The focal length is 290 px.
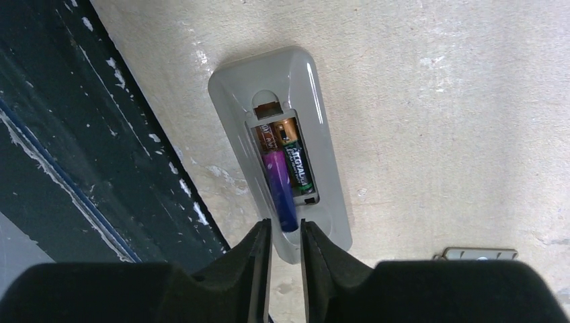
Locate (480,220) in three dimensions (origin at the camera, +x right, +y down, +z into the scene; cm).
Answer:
(13.1, 3.8, 19.9)

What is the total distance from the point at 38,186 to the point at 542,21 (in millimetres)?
271

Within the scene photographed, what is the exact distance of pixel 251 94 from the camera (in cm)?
12.7

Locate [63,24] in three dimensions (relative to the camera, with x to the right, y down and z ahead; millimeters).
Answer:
(-98, -61, 124)

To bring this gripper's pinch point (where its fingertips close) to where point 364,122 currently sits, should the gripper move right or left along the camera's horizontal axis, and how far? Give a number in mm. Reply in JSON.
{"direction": "right", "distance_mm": 42}

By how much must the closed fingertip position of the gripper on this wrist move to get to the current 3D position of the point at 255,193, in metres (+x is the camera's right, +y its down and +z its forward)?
(-0.017, -0.011, 0.010)

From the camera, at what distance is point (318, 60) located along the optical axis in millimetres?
138

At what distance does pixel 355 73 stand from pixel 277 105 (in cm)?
4.4

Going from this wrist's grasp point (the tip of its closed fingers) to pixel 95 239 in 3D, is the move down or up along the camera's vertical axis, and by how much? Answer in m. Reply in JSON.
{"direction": "down", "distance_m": 0.022}

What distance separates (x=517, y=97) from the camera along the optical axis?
0.497ft

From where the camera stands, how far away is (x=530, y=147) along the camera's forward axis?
0.168 metres

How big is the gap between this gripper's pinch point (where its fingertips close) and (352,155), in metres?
0.053

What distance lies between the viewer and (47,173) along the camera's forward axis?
0.160 metres

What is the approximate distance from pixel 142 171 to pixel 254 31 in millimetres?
100

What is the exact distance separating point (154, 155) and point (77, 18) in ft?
0.230

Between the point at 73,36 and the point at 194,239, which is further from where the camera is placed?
the point at 194,239

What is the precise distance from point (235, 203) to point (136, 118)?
0.246 feet

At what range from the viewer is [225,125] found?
0.455ft

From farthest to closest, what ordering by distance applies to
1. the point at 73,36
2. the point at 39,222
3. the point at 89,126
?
the point at 39,222 → the point at 89,126 → the point at 73,36

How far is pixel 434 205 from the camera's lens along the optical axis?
0.625 feet

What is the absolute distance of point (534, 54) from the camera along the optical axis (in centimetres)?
14.0

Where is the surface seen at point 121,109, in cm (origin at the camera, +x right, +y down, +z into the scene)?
(-8.5, -2.8, 14.6)

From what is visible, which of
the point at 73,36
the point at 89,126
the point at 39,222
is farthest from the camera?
the point at 39,222

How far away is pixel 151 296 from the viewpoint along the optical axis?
0.031m

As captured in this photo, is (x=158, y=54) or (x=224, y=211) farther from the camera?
(x=224, y=211)

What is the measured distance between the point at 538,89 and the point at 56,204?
0.902 feet

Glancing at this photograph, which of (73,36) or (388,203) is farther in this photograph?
(388,203)
